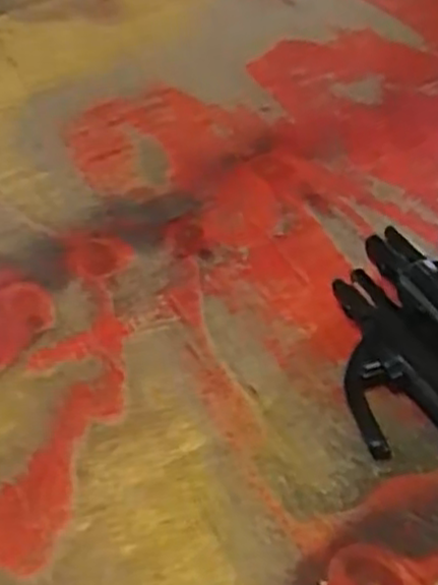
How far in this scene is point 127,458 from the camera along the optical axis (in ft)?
1.41

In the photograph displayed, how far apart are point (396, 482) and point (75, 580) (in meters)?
0.17

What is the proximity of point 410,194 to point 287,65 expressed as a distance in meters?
0.23

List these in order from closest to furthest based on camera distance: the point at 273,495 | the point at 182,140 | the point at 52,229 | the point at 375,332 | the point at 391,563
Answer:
1. the point at 391,563
2. the point at 273,495
3. the point at 375,332
4. the point at 52,229
5. the point at 182,140

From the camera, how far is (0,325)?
52.7 centimetres

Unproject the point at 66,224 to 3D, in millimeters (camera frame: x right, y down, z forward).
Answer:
(-117, -53, 595)

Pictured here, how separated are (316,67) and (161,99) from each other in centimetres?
15.0

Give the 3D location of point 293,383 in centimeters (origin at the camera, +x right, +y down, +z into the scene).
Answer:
(4.5, 5.4, 44.9)

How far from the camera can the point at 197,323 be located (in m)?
0.49

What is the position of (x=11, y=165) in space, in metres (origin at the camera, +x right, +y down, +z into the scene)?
(-0.174, -0.107, 0.652)

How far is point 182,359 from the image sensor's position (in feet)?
1.57

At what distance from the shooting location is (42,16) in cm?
86.6

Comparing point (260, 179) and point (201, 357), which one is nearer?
point (201, 357)

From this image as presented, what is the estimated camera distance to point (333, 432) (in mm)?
421

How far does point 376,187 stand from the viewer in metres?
0.57

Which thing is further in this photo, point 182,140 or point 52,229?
point 182,140

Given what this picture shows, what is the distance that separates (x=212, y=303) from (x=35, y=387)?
124mm

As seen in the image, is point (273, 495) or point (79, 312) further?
point (79, 312)

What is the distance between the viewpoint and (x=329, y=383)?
443 millimetres

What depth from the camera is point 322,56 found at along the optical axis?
71.9cm

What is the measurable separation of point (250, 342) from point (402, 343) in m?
0.10

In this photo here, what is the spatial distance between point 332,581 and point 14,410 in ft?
0.72

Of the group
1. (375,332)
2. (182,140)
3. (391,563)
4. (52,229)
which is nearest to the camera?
(391,563)
